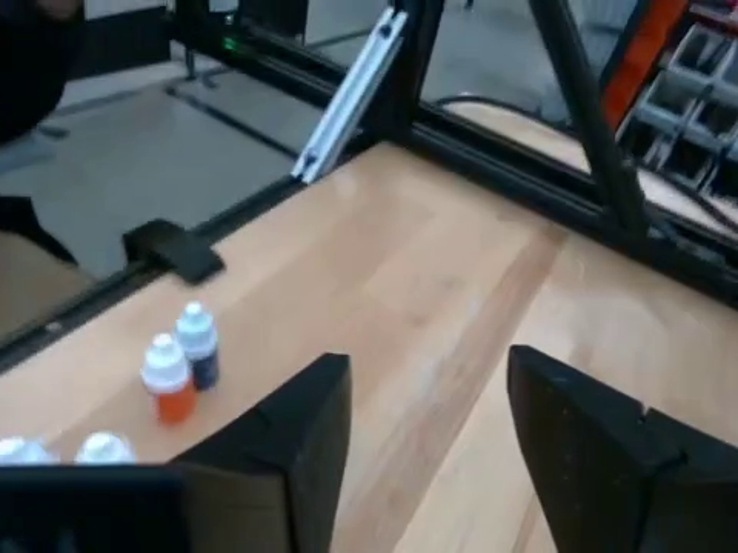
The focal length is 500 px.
1. Could you tell me how long the white cap at column 168, row 367 is in the real world (cm)?
2 centimeters
2. The small white-capped bottle at column 194, row 323 and the white cap at column 168, row 367: distance (cm)?
2 centimeters
